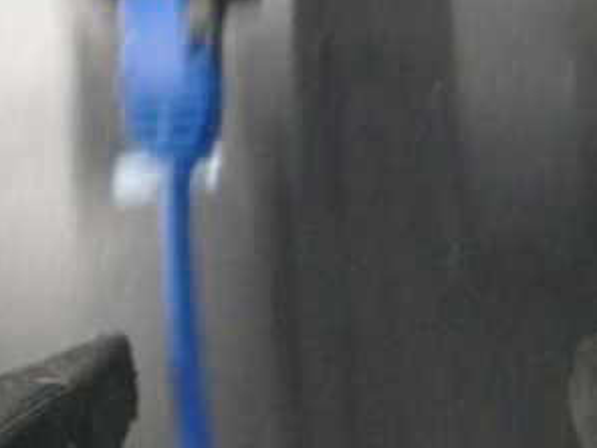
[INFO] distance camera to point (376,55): 24 cm.
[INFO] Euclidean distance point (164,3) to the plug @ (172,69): 1 cm.
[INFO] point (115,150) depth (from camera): 25 cm.
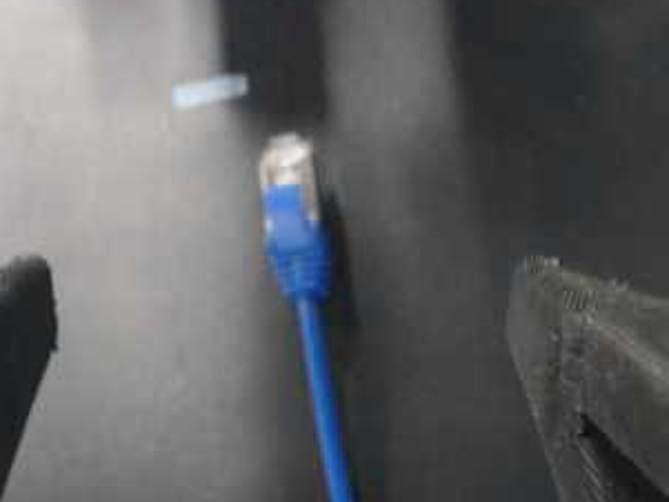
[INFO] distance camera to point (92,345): 33 cm.
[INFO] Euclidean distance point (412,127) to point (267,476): 9 cm.
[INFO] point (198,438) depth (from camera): 32 cm.
